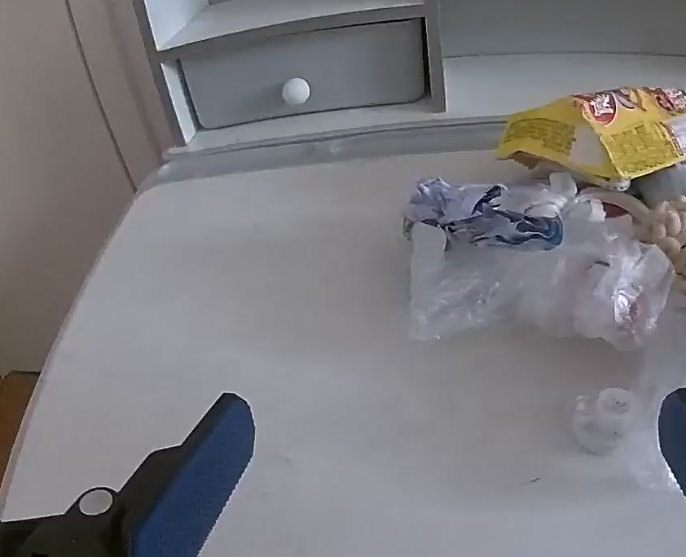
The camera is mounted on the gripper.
Question: Is the spot at 580,498 more remote from the camera than the yellow snack bag? Write 1 for yes and 0 for no. If it isn't there, say "skip".
Answer: 0

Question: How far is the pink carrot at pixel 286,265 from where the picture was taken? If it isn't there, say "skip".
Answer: skip

Question: Find the crumpled blue-white wrapper. Give the pixel, then the depth in centimeters. If it isn't there, say "skip".
Answer: 481,217, 21.6 centimeters

Question: From the camera, how far is the small drawer at pixel 308,73? If it isn't there, say "skip".
Answer: 42.9 centimeters

